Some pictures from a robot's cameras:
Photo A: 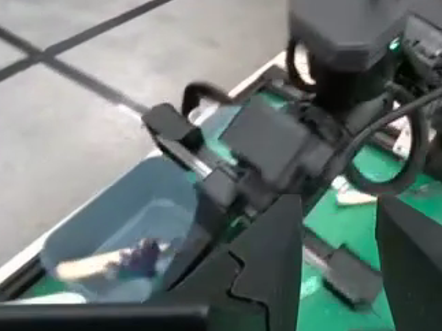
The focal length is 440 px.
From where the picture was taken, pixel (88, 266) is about 54 centimetres away.
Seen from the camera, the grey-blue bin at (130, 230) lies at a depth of 62 centimetres.
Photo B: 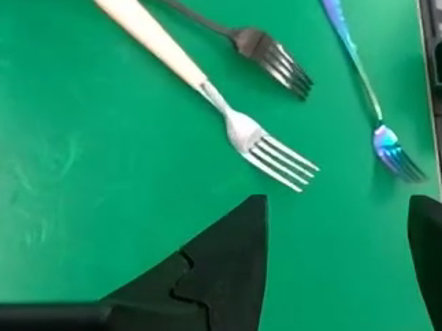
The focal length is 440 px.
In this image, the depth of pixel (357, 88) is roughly 33 centimetres.
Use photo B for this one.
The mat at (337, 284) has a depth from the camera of 28 centimetres.
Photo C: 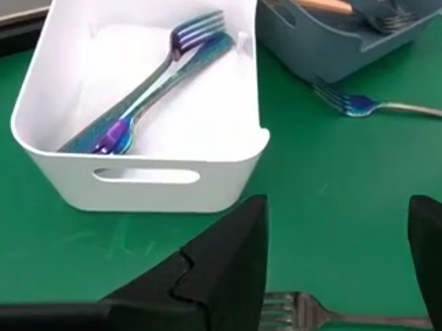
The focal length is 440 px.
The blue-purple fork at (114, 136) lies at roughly 31 centimetres from the camera.
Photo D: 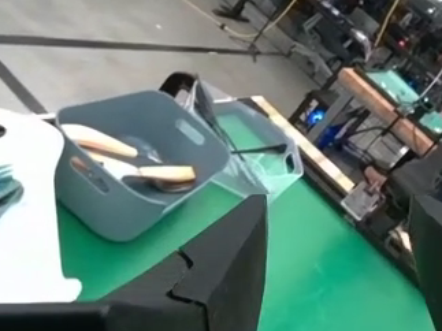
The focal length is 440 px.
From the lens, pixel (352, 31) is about 439 centimetres away.
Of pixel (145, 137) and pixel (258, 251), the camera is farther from pixel (145, 137).
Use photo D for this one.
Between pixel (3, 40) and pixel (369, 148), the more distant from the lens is pixel (369, 148).
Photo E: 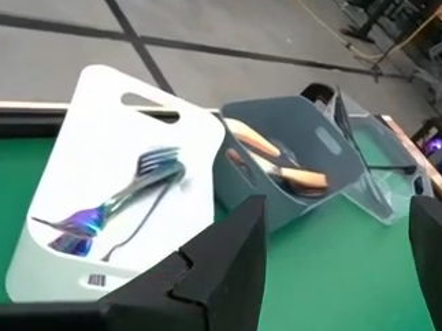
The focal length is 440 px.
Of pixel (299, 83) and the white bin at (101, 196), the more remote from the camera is pixel (299, 83).
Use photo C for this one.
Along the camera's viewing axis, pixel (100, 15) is 38 centimetres out.
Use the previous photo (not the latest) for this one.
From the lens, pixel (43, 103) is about 203 centimetres away.
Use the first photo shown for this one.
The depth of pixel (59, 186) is 172 centimetres.
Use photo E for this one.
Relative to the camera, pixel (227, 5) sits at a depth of 329 centimetres.
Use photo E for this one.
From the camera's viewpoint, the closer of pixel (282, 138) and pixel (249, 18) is pixel (282, 138).
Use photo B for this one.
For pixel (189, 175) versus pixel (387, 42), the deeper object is pixel (387, 42).
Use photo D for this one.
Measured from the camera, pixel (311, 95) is 297 centimetres away.
